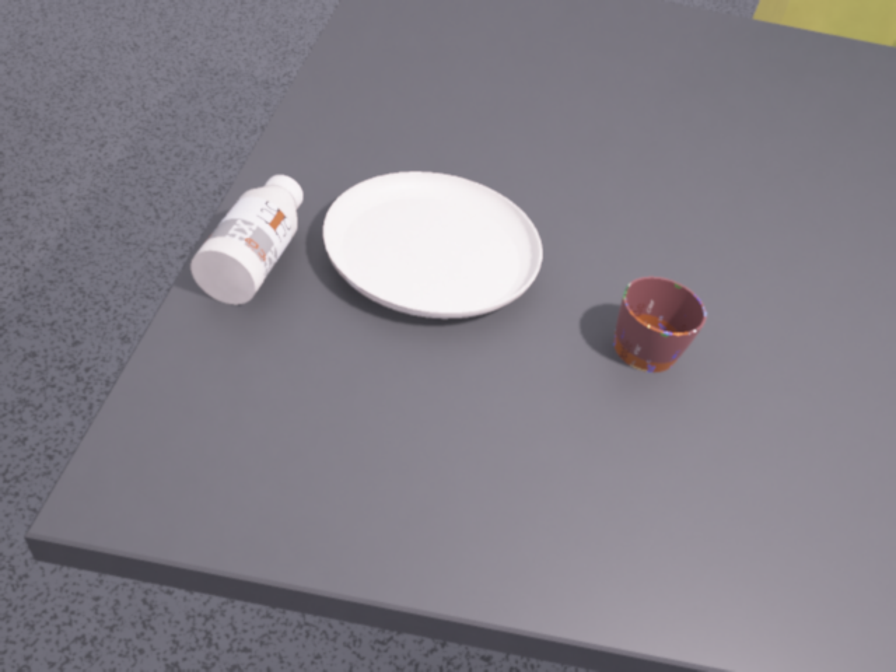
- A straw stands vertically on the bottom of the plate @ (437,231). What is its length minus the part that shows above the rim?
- 1.6 cm.
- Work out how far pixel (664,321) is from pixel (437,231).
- 19.5 cm.
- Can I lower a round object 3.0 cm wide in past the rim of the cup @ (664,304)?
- Yes.
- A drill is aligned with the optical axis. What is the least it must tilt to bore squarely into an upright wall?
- 45°.
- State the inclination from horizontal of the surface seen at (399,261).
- 0°.
